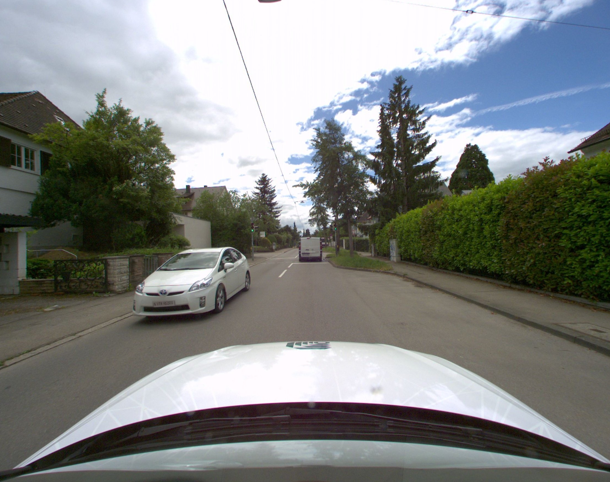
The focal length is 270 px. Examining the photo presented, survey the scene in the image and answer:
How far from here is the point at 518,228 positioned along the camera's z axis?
696cm

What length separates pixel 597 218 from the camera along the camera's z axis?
5.10m

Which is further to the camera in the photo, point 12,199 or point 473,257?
point 12,199

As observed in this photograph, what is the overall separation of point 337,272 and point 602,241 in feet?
29.2

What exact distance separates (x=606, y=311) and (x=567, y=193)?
2374mm

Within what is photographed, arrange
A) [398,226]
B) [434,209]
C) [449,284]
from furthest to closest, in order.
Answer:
[398,226], [434,209], [449,284]

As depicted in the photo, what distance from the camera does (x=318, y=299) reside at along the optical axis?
23.4ft

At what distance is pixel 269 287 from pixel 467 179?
78.3 meters

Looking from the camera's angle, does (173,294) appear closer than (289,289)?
Yes

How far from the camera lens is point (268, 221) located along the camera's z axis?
191 ft

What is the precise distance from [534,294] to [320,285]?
18.9ft

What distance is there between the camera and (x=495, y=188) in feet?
26.5

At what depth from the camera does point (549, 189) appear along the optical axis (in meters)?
6.10

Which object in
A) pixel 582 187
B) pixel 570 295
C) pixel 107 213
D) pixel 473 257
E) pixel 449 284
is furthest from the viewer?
pixel 107 213

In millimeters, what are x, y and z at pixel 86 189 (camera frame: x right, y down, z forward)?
(-10590, -2449, 12876)

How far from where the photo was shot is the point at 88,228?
49.4ft

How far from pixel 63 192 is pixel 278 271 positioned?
11.0 meters

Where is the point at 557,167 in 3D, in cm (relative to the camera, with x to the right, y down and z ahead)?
(587, -170, 621)

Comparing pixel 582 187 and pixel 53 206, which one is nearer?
pixel 582 187

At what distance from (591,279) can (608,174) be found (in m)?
2.04

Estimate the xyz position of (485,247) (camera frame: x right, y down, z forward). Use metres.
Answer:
(5.69, 0.19, 8.41)

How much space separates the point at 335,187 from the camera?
62.2 feet

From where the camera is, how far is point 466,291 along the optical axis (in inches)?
282
